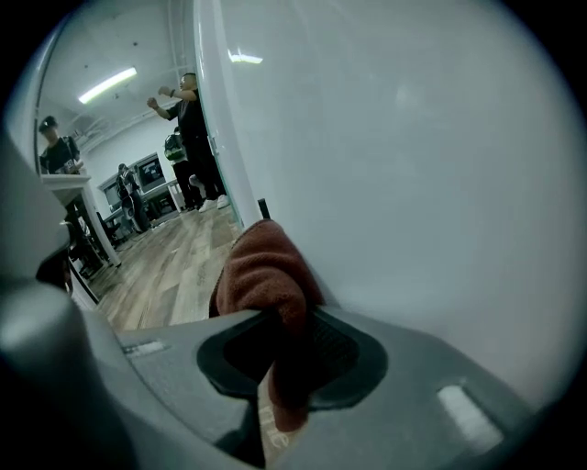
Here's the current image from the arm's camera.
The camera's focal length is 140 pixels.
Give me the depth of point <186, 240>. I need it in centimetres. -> Close to 68.7 centimetres.
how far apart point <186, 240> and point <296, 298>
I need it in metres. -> Around 0.862 metres.
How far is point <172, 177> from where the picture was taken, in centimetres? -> Around 273.5 centimetres.
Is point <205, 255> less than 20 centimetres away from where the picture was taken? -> no
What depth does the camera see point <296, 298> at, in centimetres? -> Around 9.1 centimetres.
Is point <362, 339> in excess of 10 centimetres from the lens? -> no
